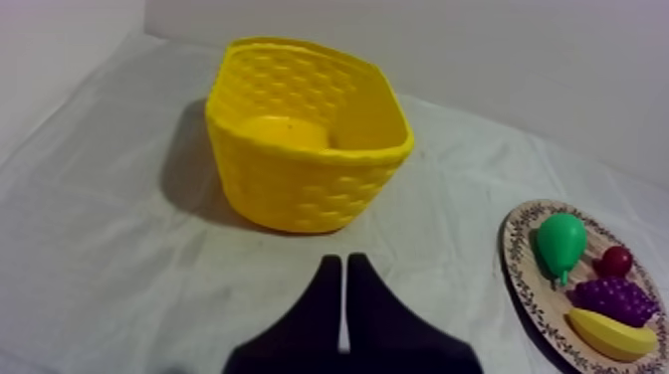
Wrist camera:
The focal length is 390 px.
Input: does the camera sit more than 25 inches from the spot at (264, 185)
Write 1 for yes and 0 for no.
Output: 0
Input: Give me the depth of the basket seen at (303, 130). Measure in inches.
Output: 20.3 inches.
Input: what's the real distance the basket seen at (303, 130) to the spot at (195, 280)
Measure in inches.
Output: 10.7 inches.
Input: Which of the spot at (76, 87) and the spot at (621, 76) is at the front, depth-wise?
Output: The spot at (76, 87).
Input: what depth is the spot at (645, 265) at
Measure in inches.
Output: 19.9 inches.
